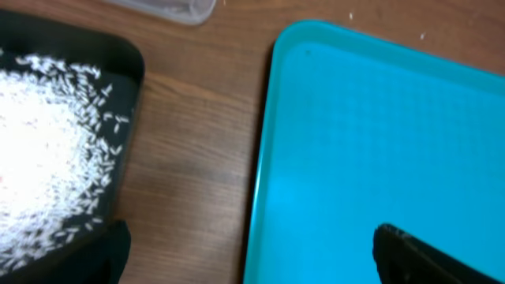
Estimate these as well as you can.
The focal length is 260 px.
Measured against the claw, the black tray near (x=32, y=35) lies left.
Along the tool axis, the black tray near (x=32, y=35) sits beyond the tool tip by 12.9 centimetres.
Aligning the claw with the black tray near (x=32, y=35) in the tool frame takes 16.1 centimetres left and 6.1 centimetres up.
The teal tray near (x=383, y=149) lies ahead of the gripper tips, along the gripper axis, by 15.3 centimetres.
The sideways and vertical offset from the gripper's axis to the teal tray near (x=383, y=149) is 12.7 centimetres right and 4.4 centimetres down.
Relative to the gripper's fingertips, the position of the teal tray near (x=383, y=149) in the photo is higher.
